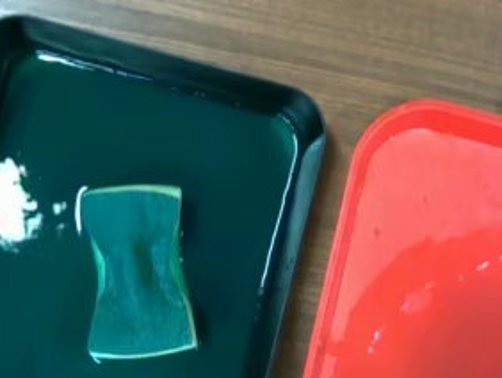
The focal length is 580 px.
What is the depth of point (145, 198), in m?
0.30
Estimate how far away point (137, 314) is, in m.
0.30
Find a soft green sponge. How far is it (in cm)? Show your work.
Position in the image: (130, 214)
Opposite edges: (132, 185), (144, 358)
Apparent span = √((144 − 132)² + (358 − 185)²) = 173 px
Real span ≈ 8.9 cm
Depth = focal length × real span ÷ apparent span = 580 × 8.9 ÷ 173 = 29.8 cm
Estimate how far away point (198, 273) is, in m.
0.33
